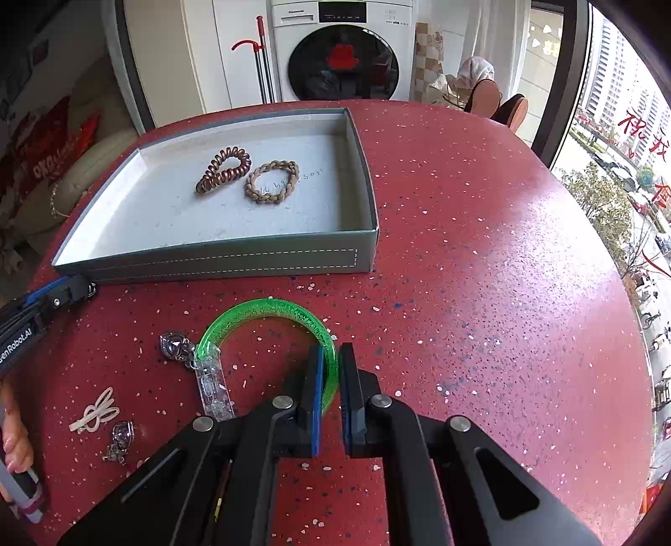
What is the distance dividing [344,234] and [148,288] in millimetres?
151

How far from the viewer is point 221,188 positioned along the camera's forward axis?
21.3cm

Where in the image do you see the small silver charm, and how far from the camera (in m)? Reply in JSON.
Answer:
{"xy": [174, 346], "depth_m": 0.131}

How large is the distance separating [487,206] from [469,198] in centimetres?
2.0

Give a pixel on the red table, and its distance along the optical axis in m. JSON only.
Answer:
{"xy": [482, 272], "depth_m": 0.159}

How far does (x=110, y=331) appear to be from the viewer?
14.2 cm

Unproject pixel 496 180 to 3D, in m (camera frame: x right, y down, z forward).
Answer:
(0.187, -0.118, 0.226)

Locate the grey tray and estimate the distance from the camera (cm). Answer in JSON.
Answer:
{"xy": [235, 258], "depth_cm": 14.4}

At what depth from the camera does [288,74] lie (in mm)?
871

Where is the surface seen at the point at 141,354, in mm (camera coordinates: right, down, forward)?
(-123, 45, 133)

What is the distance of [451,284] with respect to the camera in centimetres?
15.5

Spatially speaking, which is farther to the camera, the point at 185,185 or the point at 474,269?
the point at 185,185

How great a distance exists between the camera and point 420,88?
92.8 cm

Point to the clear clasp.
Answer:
[211, 386]

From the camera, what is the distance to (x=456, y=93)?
684 mm

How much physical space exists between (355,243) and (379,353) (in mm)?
60

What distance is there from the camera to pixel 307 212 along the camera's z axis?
0.188 metres

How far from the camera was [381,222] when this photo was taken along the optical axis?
187mm

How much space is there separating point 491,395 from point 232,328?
0.154 m

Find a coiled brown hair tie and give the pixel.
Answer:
[224, 168]

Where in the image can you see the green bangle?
[268, 311]

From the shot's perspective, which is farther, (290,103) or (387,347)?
(290,103)

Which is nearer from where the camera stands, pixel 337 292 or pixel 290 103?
pixel 337 292
